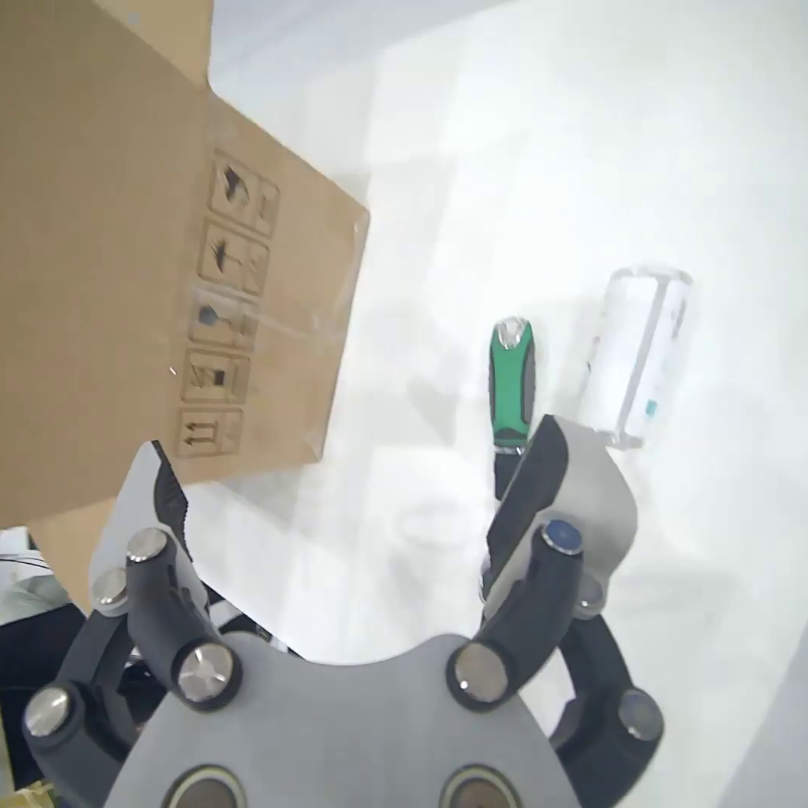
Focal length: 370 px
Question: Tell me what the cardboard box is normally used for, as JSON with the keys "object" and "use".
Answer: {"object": "cardboard box", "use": "packing, storing and shipping goods"}

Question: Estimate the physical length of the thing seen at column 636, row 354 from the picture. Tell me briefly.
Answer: Around 0.101 m long.

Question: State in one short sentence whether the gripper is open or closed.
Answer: The gripper is open.

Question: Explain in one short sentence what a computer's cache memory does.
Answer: Cache memory keeps frequently used data close to the processor so it can be accessed faster.

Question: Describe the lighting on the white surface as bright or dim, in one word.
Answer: Bright

